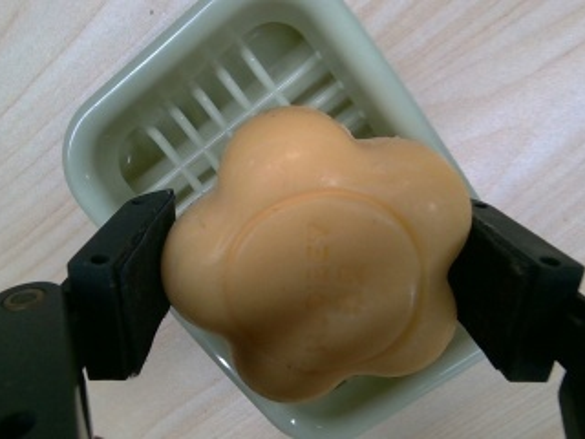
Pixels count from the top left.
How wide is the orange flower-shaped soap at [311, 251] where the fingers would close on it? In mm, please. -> 63 millimetres.
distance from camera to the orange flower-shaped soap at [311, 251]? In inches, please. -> 3 inches.
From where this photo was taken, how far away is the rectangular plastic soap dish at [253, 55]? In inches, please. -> 4 inches.
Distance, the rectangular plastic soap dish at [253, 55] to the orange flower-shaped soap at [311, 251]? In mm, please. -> 66 millimetres.
